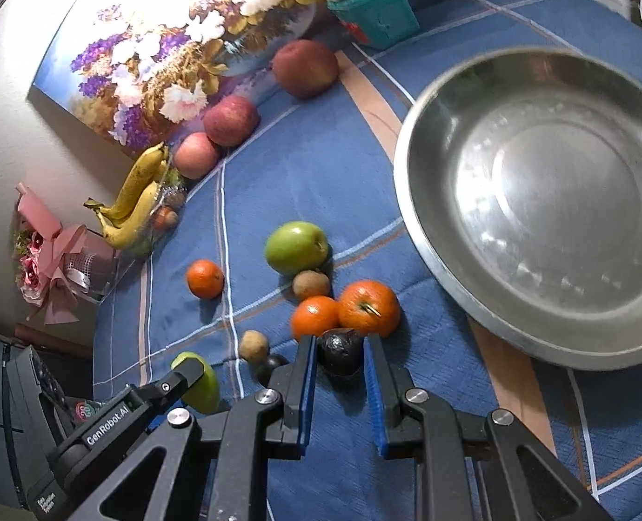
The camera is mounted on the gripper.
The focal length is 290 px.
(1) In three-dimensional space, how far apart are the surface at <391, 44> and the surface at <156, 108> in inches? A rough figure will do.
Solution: 14
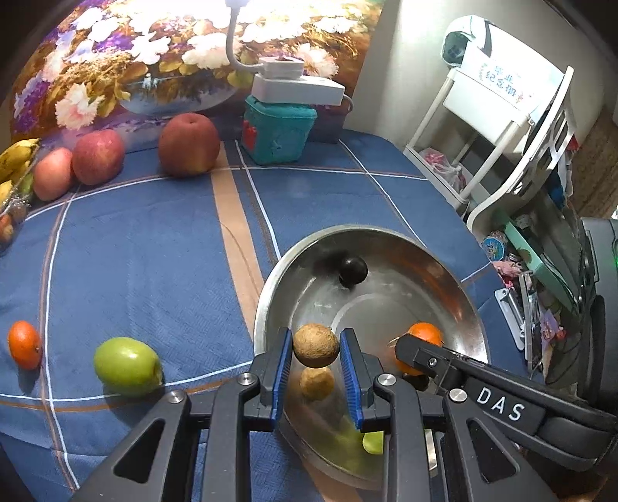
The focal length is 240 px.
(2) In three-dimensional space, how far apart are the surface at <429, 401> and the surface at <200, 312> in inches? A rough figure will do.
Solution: 6
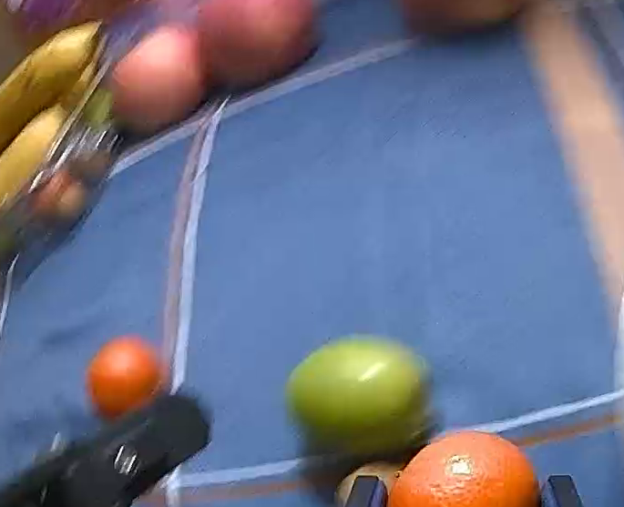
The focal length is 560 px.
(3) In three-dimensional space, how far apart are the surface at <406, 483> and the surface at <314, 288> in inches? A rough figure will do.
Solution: 5
